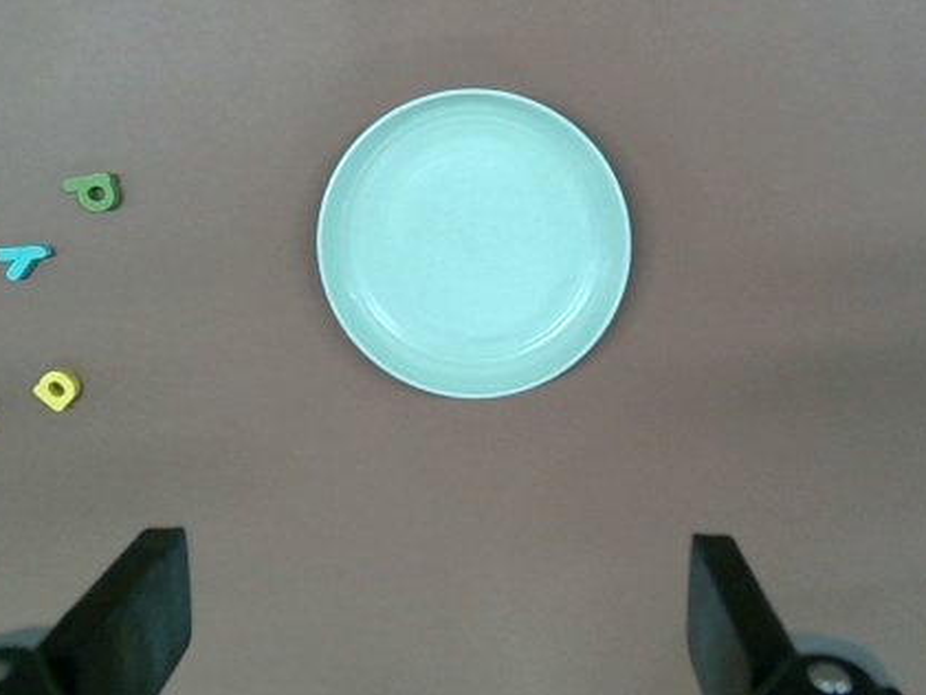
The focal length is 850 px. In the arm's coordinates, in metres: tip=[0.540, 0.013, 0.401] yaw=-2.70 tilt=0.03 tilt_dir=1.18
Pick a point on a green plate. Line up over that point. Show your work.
Green plate: at (471, 243)
Spot straight below the gripper: (495, 249)
Error right in the picture ≈ -0.015 m
Error up in the picture ≈ 0.005 m
Picture right, in the arm's axes = (cos(yaw), sin(yaw)) = (cos(-2.70), sin(-2.70)) = (-0.904, -0.427)
Picture up, in the arm's axes = (-sin(yaw), cos(yaw)) = (0.427, -0.904)
Move = error right × picture right + error up × picture up = -0.015 × (-0.904, -0.427) + 0.005 × (0.427, -0.904) = (0.016, 0.002) m
Target = tip + move = (0.540, 0.013) + (0.016, 0.002) = (0.556, 0.015) m
Length of the move = √(0.016² + 0.002²) = 0.016 m
Already lined up (within 0.02 m)? 0.016 < 0.02, so yes
